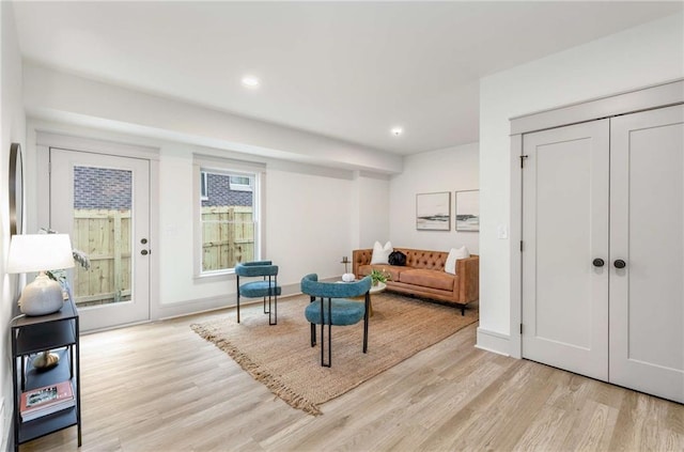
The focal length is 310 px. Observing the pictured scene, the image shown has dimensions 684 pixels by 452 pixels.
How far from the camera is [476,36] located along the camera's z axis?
2.38 m

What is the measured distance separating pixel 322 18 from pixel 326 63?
60 centimetres

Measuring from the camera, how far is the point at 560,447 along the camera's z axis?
70.6 inches

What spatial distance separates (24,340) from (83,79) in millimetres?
2514

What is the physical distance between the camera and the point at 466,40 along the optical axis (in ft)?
7.94

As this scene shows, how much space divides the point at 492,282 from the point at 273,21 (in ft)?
9.55

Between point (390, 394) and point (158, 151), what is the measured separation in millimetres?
3923

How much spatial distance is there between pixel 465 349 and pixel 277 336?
6.48ft

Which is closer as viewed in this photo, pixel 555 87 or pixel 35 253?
pixel 35 253

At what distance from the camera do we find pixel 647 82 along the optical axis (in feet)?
7.34

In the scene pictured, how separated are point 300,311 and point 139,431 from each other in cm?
260

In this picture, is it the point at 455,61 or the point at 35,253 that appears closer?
the point at 35,253

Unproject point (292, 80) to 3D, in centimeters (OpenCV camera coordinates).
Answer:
(-49, -143, 309)

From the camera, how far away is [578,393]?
2332 mm

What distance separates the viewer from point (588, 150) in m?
2.52

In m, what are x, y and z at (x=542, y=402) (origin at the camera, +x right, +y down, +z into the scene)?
(1.42, 1.25, 2.23)

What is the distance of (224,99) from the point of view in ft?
11.7

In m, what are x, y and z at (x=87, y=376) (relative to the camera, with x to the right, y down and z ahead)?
(-2.12, 1.26, 2.62)

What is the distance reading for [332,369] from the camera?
107 inches

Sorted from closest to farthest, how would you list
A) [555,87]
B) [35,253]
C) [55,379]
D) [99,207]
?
[35,253], [55,379], [555,87], [99,207]

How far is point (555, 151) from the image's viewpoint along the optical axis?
106 inches

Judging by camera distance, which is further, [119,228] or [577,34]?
[119,228]

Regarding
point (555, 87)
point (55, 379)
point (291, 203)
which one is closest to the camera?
point (55, 379)
